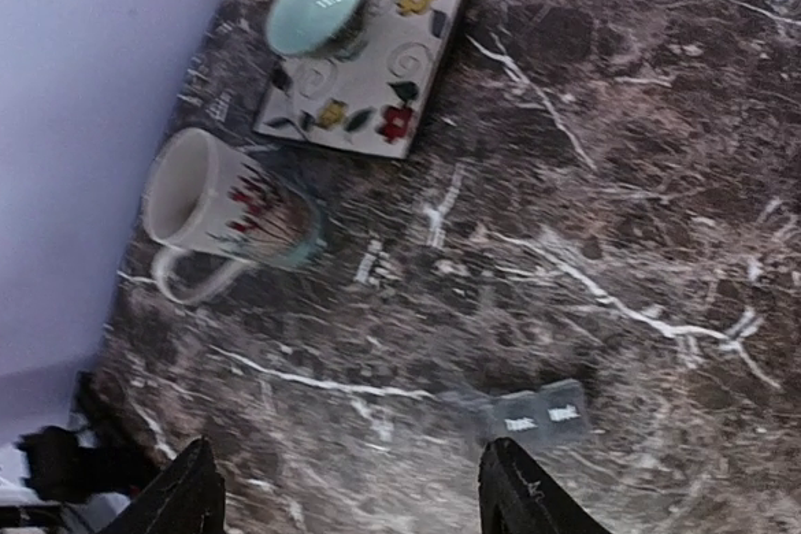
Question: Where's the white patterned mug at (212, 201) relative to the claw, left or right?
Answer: left

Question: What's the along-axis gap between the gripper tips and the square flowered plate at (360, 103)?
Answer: 37.3 cm

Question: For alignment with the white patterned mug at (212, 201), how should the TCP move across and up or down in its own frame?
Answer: left 9.8 cm / down 3.5 cm

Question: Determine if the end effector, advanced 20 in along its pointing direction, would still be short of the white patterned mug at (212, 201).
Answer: no

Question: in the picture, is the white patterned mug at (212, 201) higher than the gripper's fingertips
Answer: yes

